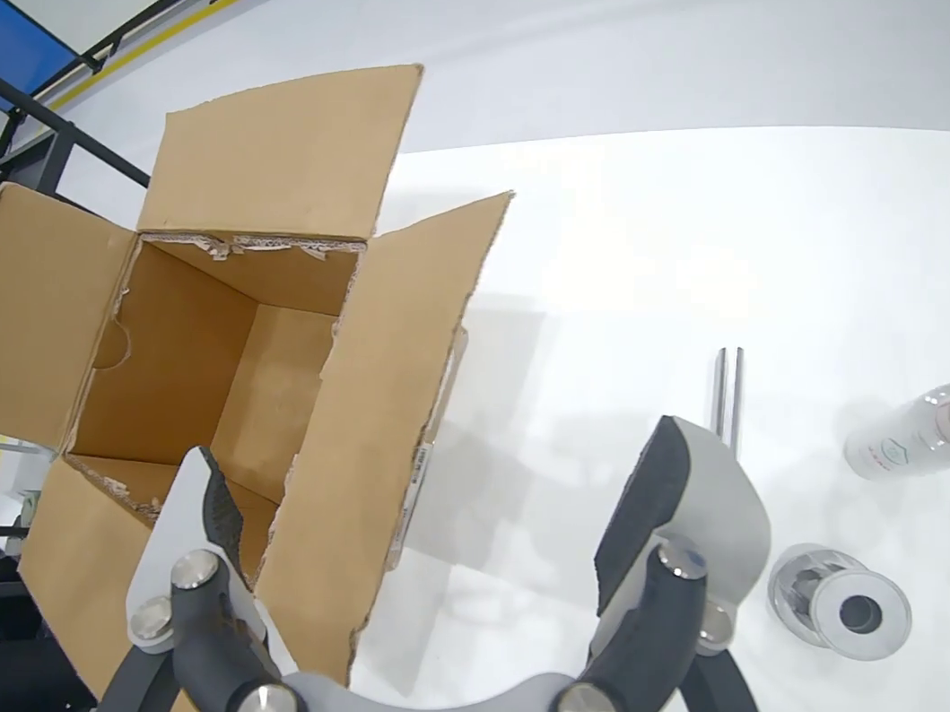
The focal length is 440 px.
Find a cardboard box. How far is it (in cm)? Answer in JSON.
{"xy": [282, 154], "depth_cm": 31.8}
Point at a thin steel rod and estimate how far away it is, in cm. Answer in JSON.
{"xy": [729, 397], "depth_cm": 30.6}
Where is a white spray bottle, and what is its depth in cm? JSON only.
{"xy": [919, 436], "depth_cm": 19.1}
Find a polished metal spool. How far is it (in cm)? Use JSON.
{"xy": [842, 612], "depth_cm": 21.3}
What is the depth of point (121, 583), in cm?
30.0
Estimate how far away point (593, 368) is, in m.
0.354
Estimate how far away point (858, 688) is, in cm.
24.1
